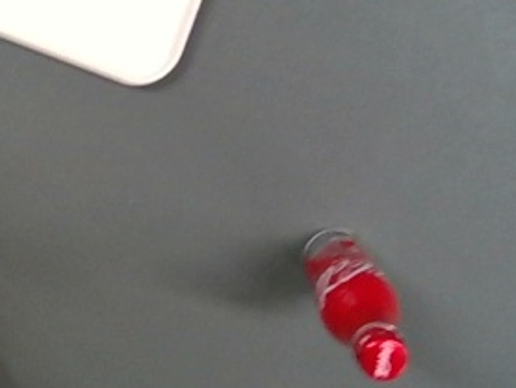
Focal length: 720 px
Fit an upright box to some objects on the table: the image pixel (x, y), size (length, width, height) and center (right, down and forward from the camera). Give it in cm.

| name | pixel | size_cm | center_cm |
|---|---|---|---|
| red soda bottle | [355, 299] | [4.7, 4.2, 18.9] | [6.2, 6.3, 50.4] |

